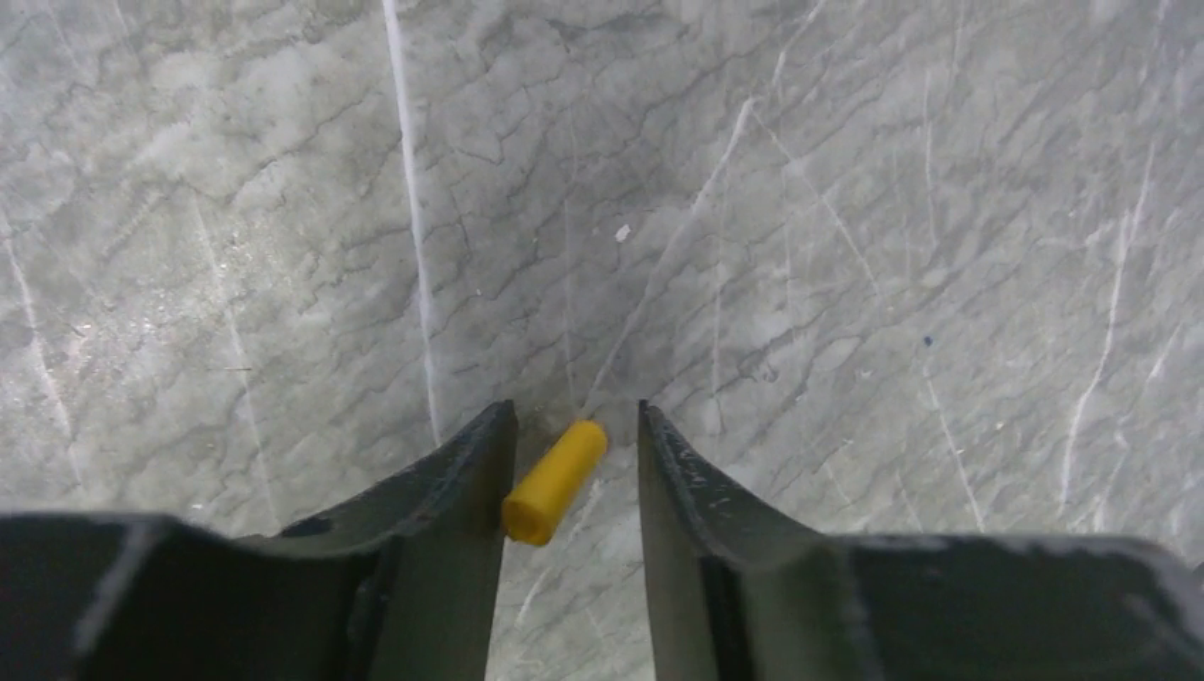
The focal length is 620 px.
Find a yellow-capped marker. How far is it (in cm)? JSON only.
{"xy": [537, 502], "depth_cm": 12.6}
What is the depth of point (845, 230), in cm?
17.1
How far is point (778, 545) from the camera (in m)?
0.070
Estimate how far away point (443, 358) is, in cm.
14.5
